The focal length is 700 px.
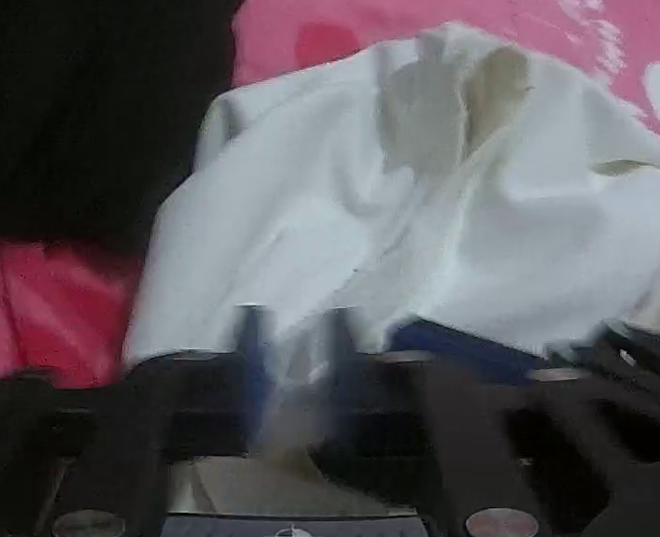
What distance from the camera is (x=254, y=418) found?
10.0cm

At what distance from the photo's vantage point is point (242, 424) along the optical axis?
0.325ft

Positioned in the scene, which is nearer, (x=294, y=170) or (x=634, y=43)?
(x=294, y=170)

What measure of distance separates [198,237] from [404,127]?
0.084 metres

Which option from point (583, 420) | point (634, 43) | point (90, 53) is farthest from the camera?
point (634, 43)

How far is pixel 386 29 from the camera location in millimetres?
363

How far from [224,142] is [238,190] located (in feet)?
0.084

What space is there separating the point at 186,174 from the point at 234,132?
0.073ft

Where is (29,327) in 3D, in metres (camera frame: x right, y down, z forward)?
(-0.097, 0.021, 0.212)

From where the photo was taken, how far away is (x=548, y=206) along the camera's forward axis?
211mm

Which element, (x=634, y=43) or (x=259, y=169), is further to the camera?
(x=634, y=43)

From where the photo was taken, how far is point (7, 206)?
195mm

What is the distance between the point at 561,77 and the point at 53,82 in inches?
6.70

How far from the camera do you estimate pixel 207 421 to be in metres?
0.096

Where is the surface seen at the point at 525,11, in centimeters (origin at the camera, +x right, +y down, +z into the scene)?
(13.4, -17.0, 43.8)

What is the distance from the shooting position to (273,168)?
0.221 metres

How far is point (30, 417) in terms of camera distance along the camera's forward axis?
8.1 cm

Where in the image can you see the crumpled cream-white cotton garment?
(434,183)
